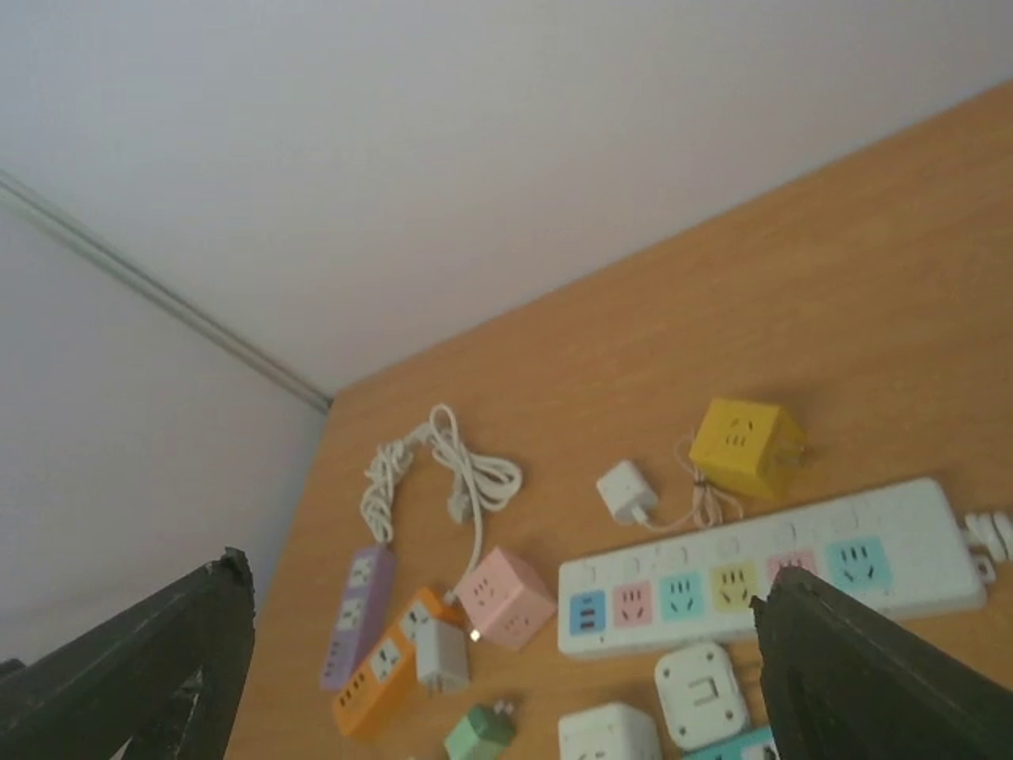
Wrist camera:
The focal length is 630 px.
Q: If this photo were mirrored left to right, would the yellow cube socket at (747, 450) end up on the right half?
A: No.
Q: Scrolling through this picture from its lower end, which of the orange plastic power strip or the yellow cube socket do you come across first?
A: The orange plastic power strip.
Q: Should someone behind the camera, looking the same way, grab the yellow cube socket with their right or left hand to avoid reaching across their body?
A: Right.
